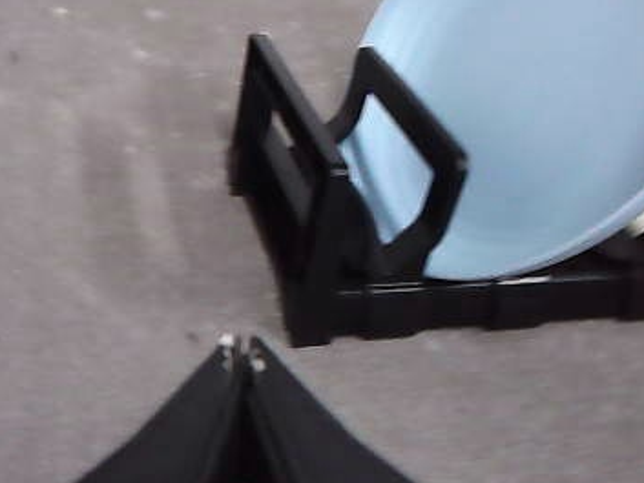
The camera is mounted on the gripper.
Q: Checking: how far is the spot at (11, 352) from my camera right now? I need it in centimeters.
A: 28.7 centimeters
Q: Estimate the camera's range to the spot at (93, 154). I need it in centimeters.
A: 40.6 centimeters
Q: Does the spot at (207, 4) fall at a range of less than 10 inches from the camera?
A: No
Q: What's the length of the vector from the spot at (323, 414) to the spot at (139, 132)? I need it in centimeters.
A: 35.3 centimeters
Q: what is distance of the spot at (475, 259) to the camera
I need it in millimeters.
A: 341 millimeters
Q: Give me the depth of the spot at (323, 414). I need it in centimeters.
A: 10.4 centimeters
